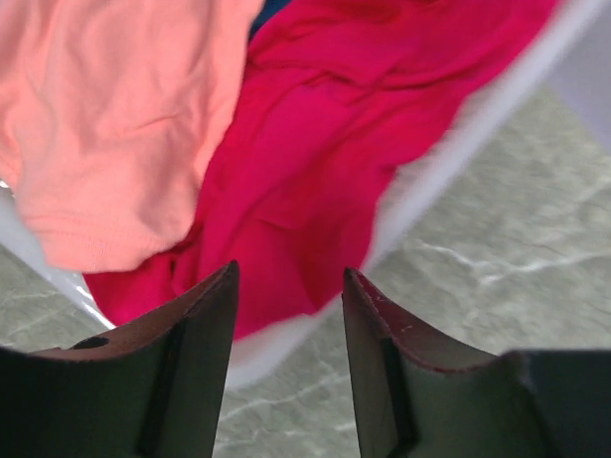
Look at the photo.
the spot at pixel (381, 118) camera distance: 8.5 inches
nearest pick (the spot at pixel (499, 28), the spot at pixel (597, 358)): the spot at pixel (597, 358)
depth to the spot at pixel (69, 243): 7.5 inches
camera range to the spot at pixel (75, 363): 1.8 inches
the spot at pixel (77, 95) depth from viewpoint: 7.2 inches
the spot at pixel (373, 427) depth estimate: 3.3 inches
